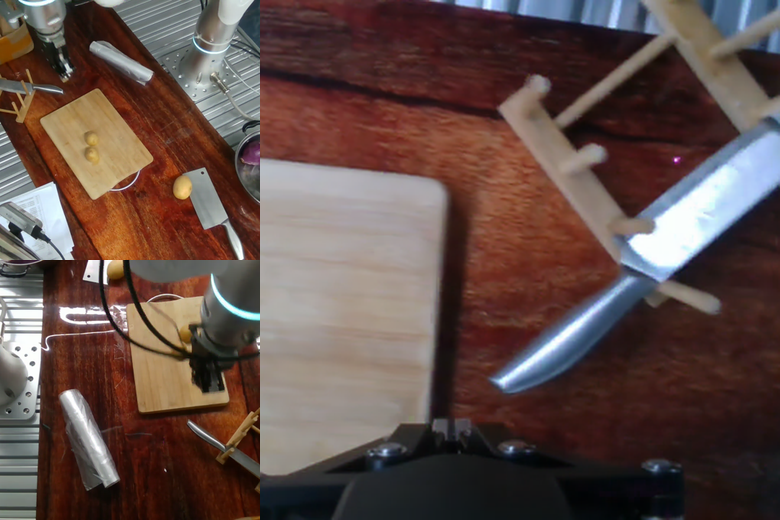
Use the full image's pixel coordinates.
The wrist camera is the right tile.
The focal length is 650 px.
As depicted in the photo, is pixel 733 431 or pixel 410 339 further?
pixel 733 431

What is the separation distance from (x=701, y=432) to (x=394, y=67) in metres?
0.306

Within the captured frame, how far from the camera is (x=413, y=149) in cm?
41.2

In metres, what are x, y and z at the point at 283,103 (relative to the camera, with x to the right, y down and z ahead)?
(-0.150, -0.099, 0.403)

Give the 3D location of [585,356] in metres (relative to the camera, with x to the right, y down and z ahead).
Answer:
(0.042, 0.062, 0.428)

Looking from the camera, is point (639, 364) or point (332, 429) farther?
point (639, 364)

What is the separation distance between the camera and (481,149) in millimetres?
415

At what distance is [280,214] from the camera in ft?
1.276

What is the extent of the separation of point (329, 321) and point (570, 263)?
0.156 meters

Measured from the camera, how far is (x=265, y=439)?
1.300 ft

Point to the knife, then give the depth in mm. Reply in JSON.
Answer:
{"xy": [707, 217], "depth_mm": 397}

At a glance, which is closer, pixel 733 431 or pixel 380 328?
pixel 380 328

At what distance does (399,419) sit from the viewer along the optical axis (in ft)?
1.322

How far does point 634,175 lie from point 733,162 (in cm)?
5.8

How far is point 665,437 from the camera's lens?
1.427ft

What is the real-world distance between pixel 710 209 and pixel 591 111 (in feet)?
0.312

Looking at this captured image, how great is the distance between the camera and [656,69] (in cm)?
42.1

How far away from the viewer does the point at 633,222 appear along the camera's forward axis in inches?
14.97
